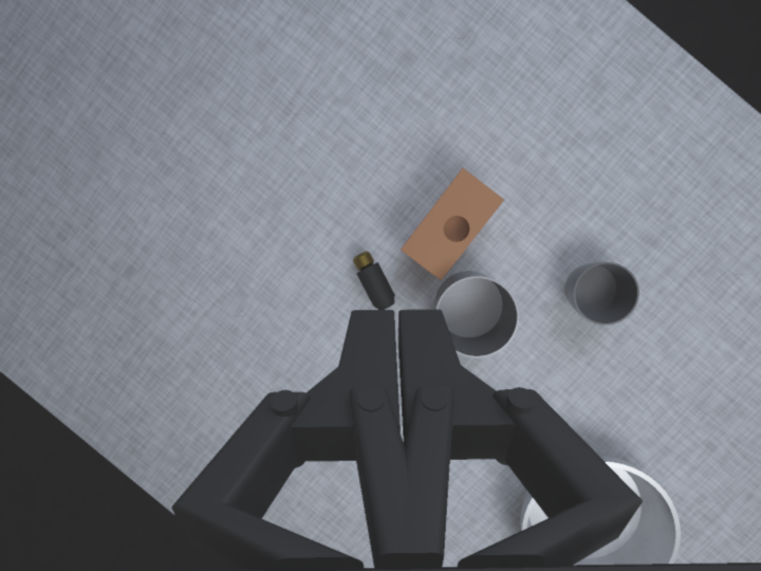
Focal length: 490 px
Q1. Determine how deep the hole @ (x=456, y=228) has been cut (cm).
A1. 1.6 centimetres

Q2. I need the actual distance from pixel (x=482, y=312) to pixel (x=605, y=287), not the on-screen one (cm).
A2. 11.0 centimetres

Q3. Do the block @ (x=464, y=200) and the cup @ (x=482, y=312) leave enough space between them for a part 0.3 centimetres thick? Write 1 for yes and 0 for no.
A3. 1

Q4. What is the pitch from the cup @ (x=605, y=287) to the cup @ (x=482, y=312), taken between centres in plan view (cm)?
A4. 10.9 centimetres

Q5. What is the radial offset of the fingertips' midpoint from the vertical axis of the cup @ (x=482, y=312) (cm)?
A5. 6.7 centimetres

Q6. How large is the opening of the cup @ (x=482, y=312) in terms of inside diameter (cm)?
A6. 6.2 centimetres

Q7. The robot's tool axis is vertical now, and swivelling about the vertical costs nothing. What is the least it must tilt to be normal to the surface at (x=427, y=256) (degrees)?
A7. 0 degrees

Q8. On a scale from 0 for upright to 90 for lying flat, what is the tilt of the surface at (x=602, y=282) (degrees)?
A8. 90 degrees

